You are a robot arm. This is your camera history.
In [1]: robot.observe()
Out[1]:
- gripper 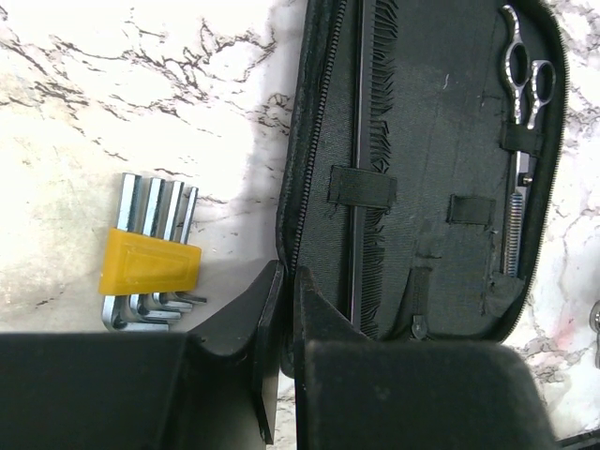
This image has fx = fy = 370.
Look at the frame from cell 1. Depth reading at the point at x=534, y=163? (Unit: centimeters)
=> 23.7 cm.
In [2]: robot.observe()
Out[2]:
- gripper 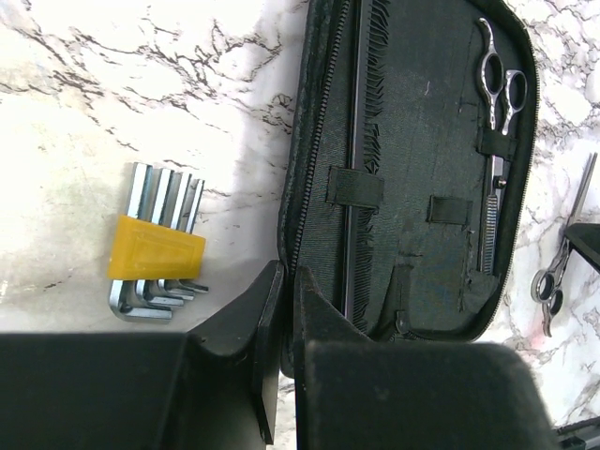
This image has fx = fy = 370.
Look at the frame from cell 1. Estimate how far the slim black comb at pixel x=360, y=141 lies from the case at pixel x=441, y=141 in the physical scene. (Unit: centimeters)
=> 5.7 cm.
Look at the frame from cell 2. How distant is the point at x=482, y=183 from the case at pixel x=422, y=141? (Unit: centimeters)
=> 6.3 cm.
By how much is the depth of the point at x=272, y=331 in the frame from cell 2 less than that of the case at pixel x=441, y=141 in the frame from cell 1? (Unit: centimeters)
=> 9.6 cm.
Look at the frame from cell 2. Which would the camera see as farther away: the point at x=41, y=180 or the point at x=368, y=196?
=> The point at x=368, y=196.
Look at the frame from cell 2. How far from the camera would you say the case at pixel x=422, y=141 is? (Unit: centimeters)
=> 19.9 cm.
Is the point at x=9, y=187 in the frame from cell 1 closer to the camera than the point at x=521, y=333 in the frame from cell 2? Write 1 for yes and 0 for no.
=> 1
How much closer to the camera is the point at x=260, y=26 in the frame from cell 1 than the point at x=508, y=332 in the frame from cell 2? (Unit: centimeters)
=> 14.2 cm.
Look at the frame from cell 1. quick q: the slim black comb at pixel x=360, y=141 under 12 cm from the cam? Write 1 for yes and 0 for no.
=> 0
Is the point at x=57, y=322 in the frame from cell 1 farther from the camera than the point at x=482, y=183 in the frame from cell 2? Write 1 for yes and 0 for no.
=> 0
